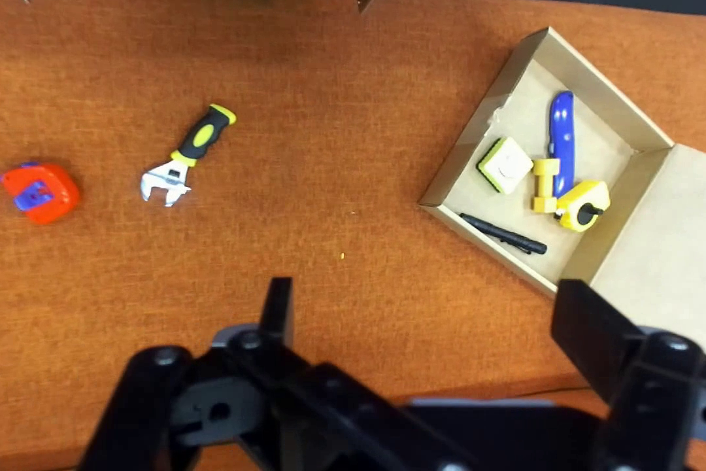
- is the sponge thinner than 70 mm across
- Yes.
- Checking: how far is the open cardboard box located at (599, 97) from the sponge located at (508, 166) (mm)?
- Approx. 149 mm.
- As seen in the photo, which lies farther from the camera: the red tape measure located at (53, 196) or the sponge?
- The sponge.
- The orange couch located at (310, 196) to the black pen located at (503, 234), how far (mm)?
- Approx. 253 mm.
